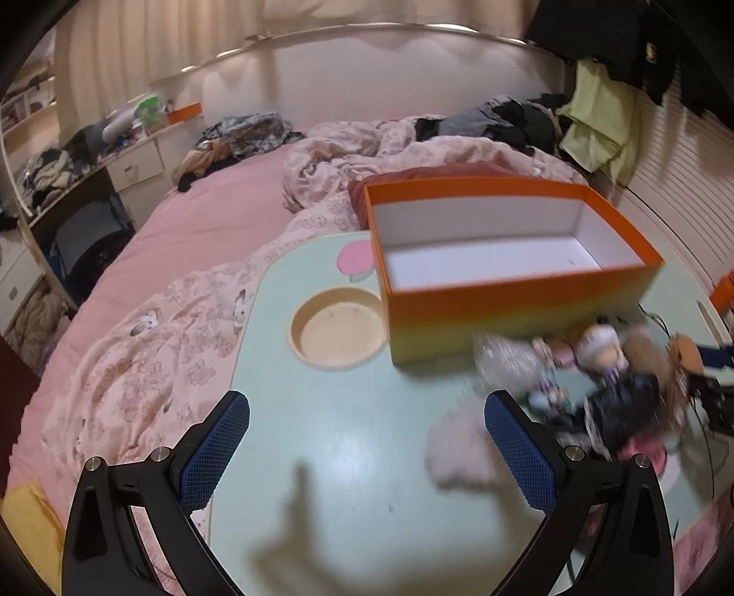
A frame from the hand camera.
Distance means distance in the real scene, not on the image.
What is the Euclidean distance between the spot at column 558, row 293 and the spot at column 148, row 231? Roughly is fine. Reply in plain English. -> The straight-line distance between the spot at column 558, row 293 and the spot at column 148, row 231 is 106 cm.
What's the distance from my viewpoint to the spot at column 514, row 305? Roughly is fine. Reply in plain English. -> The spot at column 514, row 305 lies at roughly 14 cm from the camera.
Does the spot at column 558, row 293 fall at a range of less than 21 cm from the camera? Yes or no? -> Yes.
Need depth of the spot at column 157, row 130 from the camera. Roughly is fine. Reply in plain English. -> The spot at column 157, row 130 lies at roughly 79 cm from the camera.
